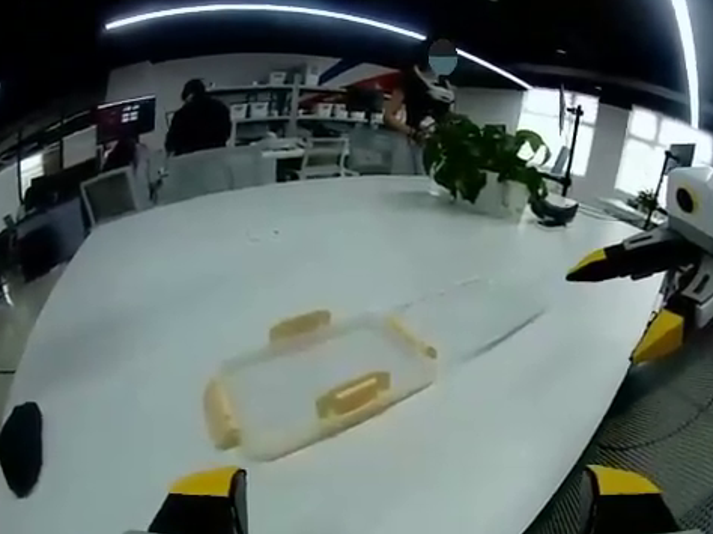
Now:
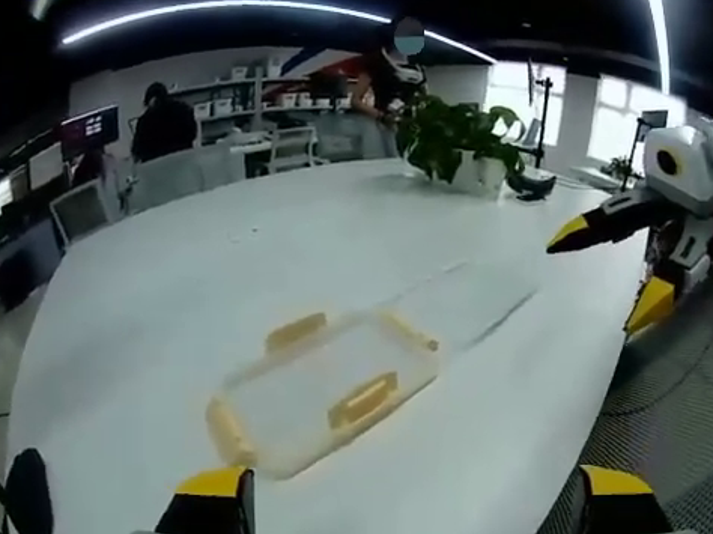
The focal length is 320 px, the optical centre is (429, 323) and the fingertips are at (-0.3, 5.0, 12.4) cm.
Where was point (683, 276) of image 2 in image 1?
[694, 310]
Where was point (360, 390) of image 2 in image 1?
[349, 384]
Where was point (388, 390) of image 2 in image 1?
[378, 388]
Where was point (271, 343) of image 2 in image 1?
[274, 334]
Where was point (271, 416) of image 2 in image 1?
[264, 401]
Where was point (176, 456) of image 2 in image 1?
[168, 428]
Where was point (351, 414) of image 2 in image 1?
[339, 405]
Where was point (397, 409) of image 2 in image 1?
[390, 409]
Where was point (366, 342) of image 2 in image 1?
[367, 343]
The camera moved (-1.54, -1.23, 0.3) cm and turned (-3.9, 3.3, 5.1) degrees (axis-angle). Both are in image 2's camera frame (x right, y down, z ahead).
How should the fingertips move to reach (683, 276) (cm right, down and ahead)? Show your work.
In image 1: (694, 310)
Lens distortion: too large to triangulate
Estimated depth ≈ 19.4 cm
Right of the camera ≈ 20.5 cm
Down from the camera ≈ -3.8 cm
Offset = (right, down, depth) - fingertips = (20.5, -3.8, 19.4) - (-0.3, 5.0, 12.4) = (20.8, -8.8, 7.0) cm
If I closed now, would that point be between the fingertips? no
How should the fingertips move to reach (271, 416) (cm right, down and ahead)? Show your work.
In image 1: (264, 401)
Lens distortion: large, but it mostly cancels out here
With the camera's turn undone = (264, 401) rotated by (3.9, -3.3, -5.1) degrees = (250, 396)
Parallax in x = 250 - 271 = -21 px
Pixels from centre = 250 - 429 = -179 px
Depth = (focal length × move right - pixels from centre × move ahead) / parallax = (320 × (-1.54) - (-179) × 0.3) / (-21) = (-492.8 - (-53.7)) / (-21) = -439.1 / (-21) = 20.9 cm
Right of the camera ≈ -11.6 cm
Down from the camera ≈ 6.8 cm
Offset = (right, down, depth) - fingertips = (-11.6, 6.8, 20.9) - (-0.3, 5.0, 12.4) = (-11.3, 1.8, 8.5) cm
If I closed now, would that point be between the fingertips? no
